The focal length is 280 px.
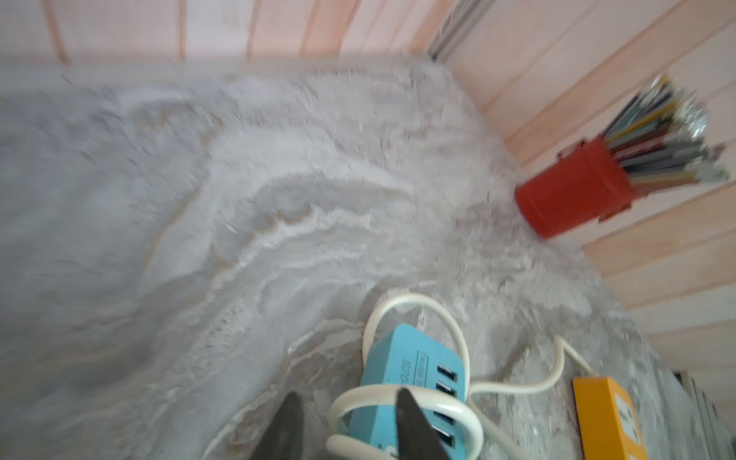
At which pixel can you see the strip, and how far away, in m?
(408, 360), 0.145 m

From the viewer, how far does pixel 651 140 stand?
32.7cm

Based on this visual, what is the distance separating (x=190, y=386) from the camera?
124mm

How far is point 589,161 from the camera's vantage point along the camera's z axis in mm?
374

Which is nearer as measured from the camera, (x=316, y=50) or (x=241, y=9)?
(x=241, y=9)

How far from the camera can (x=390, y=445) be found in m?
0.11

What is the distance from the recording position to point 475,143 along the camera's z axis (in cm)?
45.5

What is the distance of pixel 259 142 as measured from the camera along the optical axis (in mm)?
210

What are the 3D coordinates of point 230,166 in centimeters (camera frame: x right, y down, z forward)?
(-9.3, -3.9, 18.6)

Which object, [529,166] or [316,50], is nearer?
[316,50]

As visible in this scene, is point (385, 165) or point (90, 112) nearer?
point (90, 112)

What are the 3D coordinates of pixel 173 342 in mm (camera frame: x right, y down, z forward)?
(-93, 51, 127)

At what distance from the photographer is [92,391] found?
0.343 ft

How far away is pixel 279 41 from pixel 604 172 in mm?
394

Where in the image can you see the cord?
(389, 397)

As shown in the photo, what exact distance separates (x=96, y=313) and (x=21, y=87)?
12.4cm

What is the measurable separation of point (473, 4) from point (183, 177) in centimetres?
53.9

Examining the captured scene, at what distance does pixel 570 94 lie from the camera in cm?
50.1

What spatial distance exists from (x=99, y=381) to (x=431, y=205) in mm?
280
